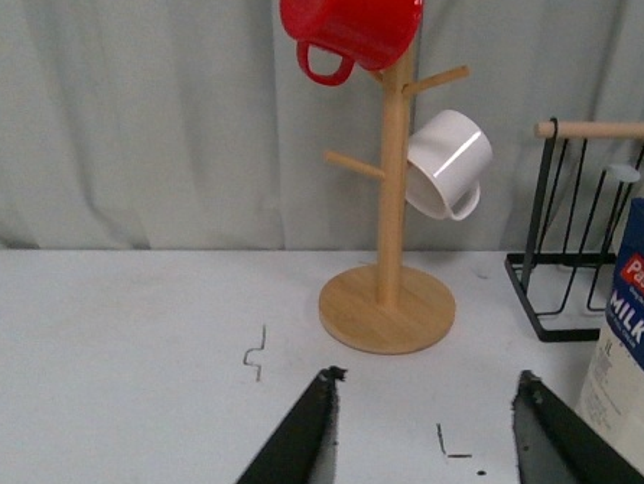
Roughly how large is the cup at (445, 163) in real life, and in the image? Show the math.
Real size ≈ 9.0 cm
Edges: (431, 216), (460, 114)
Size in the image = √((460 − 431)² + (216 − 114)²) = 106 px
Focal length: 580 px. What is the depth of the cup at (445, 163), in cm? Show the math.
Depth = focal length × real size / size in the image = 580 × 9.0 / 106 = 49.2 cm
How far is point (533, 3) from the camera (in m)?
0.471
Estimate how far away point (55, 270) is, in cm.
59.5
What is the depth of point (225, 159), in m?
0.546
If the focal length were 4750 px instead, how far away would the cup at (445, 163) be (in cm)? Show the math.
Depth = focal length × real size / size in the image = 4750 × 9.0 / 106 = 403.3 cm
